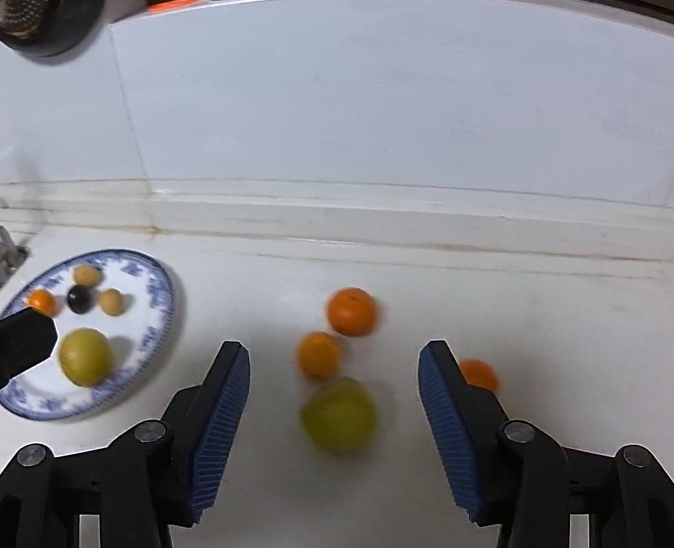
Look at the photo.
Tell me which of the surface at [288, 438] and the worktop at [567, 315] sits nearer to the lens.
surface at [288, 438]
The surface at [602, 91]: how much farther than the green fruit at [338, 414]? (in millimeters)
48
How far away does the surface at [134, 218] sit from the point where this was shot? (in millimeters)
469
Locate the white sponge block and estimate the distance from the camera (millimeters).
not found
